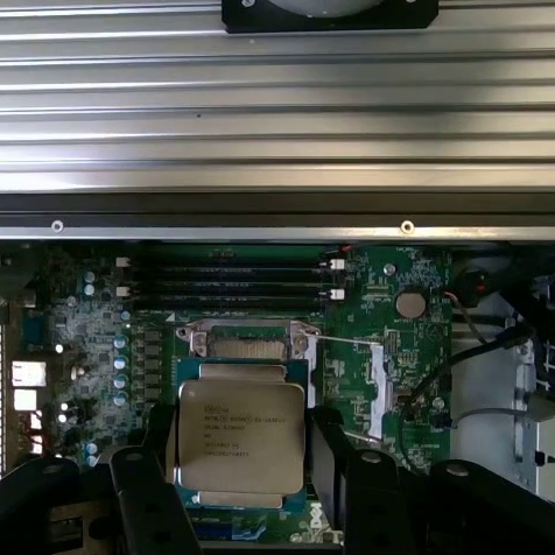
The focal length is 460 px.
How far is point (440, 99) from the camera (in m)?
0.343
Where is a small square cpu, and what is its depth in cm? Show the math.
Location: (240, 422)
Endpoints: (239, 505), (243, 363)
Apparent size = sqrt((243 - 239)**2 + (505 - 363)**2) = 142 px
Actual size ~ 4.2 cm
Distance from the camera = focal length * actual size / apparent size = 460 * 4.2 / 142 = 13.6 cm
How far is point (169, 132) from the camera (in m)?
0.356
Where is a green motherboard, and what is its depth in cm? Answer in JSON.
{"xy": [124, 308], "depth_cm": 32.0}
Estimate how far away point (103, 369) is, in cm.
33.7
